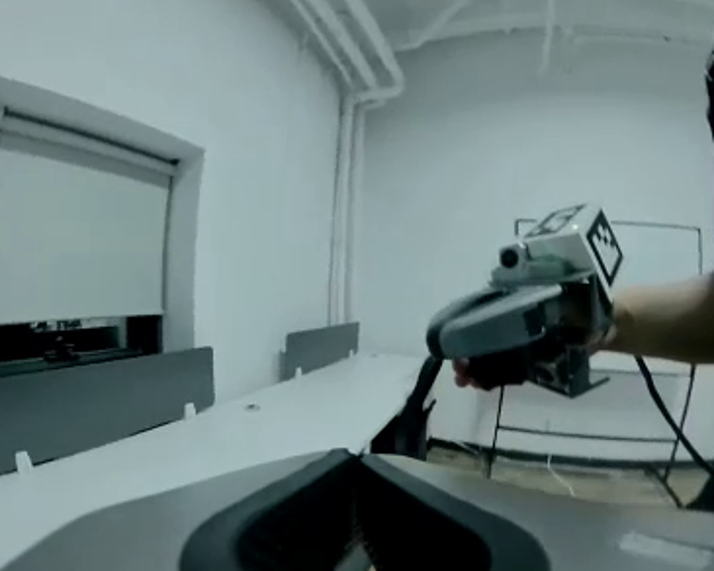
I need to know if the spot at (x=431, y=417) is closer than 1.4 metres to the camera. (Y/N)
Answer: N
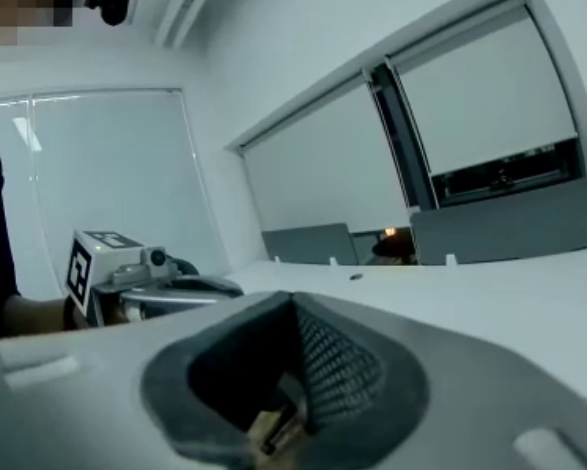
I need to know if the spot at (x=147, y=297) is closer than 0.08 metres to the camera. (Y/N)
Answer: N
